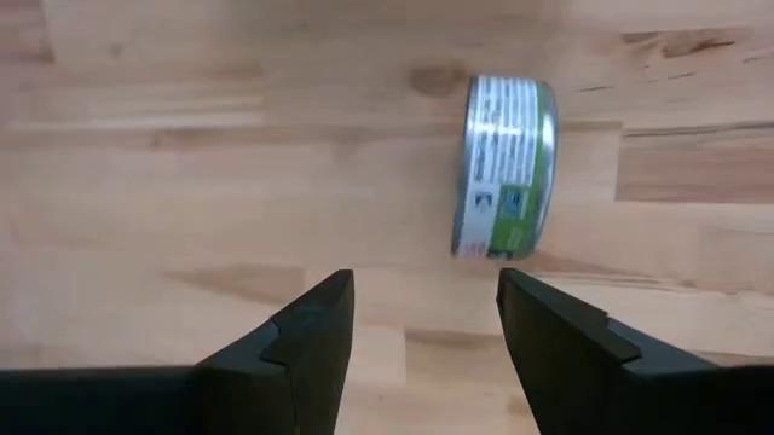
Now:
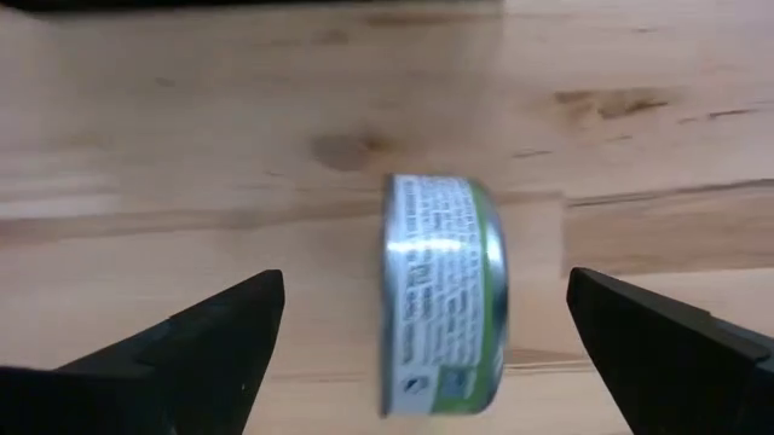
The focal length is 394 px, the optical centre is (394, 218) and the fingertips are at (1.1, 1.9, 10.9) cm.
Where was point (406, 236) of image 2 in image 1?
[483, 110]
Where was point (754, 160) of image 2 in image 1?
out of view
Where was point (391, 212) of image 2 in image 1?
[472, 97]
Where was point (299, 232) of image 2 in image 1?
[396, 149]
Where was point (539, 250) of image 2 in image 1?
[596, 174]
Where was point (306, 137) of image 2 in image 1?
[406, 69]
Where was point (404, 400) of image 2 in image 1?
[472, 218]
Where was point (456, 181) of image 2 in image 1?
[526, 80]
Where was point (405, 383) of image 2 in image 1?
[475, 198]
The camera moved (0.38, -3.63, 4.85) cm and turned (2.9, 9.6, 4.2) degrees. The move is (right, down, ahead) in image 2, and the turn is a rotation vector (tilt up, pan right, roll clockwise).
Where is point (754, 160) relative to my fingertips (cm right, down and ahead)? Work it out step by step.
In image 1: out of view, so can't triangulate
Depth by eye ≈ 18.4 cm
Right of the camera ≈ 17.0 cm
Down from the camera ≈ -2.8 cm
From the fingertips = (right, down, depth) - fingertips = (17.0, -2.8, 18.4) - (1.1, 1.9, 10.9) = (15.9, -4.7, 7.5) cm
Would the fingertips close on that exact spot? no
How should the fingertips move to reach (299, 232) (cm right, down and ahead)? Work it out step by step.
In image 1: (396, 149)
Lens distortion: small
Without the rotation = (396, 149) rotated by (-2.9, -9.6, -4.2) degrees = (325, 171)
Parallax in y = 171 - 232 = -61 px
Pixels from centre = 171 - 218 = -47 px
Depth = (focal length * move down - pixels from centre * move ahead) / parallax = (394 * (-3.63) - (-47) * 4.85) / (-61) = (-1430.22 - (-227.95)) / (-61) = -1202.27 / (-61) = 19.7 cm
Right of the camera = (x - centre x) * depth / focal length = (299 - 394) * 19.7 / 394 = -4.8 cm
Down from the camera = (y - centre y) * depth / focal length = (232 - 218) * 19.7 / 394 = 0.7 cm
From the fingertips = (right, down, depth) - fingertips = (-4.8, 0.7, 19.7) - (1.1, 1.9, 10.9) = (-5.9, -1.2, 8.8) cm
Would the fingertips close on that exact spot? no
